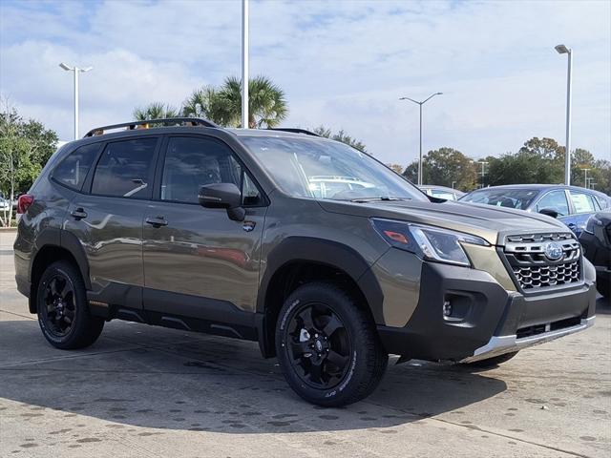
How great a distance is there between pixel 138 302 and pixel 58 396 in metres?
0.98

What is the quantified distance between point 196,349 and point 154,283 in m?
1.34

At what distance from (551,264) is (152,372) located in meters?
3.14

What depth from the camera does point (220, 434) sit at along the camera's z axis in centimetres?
426

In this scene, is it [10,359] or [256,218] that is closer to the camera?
[256,218]

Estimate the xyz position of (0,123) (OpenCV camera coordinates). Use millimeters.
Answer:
(-14242, -4925, 34312)

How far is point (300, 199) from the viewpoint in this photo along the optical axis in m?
4.90

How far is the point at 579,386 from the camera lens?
212 inches

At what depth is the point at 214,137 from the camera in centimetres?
557

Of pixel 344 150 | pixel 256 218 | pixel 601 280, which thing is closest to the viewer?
pixel 256 218

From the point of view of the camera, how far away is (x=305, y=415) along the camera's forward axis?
15.2 feet

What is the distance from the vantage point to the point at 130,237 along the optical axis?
19.0ft

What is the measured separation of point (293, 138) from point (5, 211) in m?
30.4

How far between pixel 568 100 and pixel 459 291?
81.7 ft

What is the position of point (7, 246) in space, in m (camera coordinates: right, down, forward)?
(-8.12, 0.48, 20.00)

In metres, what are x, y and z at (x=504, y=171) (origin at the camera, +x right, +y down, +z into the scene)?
(16.42, -4.76, 60.62)

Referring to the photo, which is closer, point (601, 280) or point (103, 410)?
point (103, 410)

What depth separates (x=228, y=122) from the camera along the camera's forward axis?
26.4 meters

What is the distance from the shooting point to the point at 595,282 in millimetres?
5156

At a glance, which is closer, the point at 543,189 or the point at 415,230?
the point at 415,230

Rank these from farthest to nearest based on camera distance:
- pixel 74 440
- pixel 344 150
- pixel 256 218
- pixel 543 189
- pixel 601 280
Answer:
1. pixel 543 189
2. pixel 601 280
3. pixel 344 150
4. pixel 256 218
5. pixel 74 440

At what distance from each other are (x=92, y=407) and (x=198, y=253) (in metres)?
1.27

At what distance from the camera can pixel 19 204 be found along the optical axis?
695 cm
